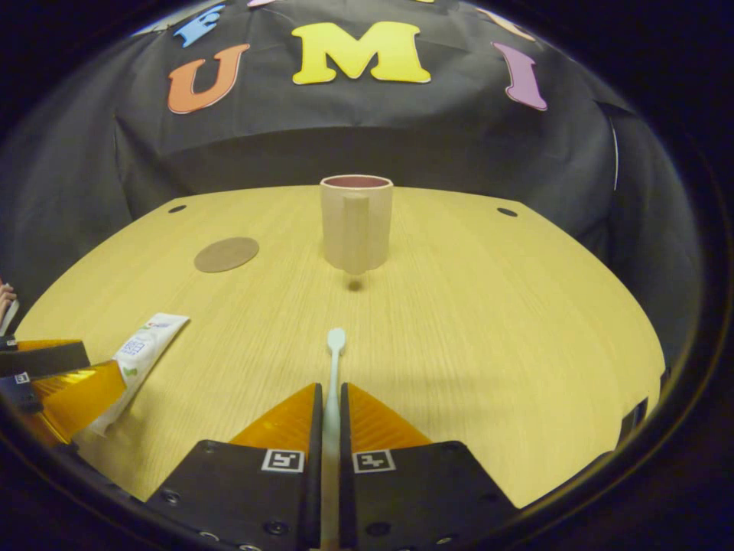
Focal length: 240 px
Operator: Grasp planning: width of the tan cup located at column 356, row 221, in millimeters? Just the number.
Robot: 72
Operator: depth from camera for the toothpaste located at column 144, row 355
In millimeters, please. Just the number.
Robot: 158
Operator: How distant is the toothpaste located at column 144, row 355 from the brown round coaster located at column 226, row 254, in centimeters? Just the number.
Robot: 19.4
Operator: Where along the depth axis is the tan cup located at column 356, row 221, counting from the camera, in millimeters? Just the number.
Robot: 193
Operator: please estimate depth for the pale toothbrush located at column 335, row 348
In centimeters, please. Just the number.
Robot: 17.9
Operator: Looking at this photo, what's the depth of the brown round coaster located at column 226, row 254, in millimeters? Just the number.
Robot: 312
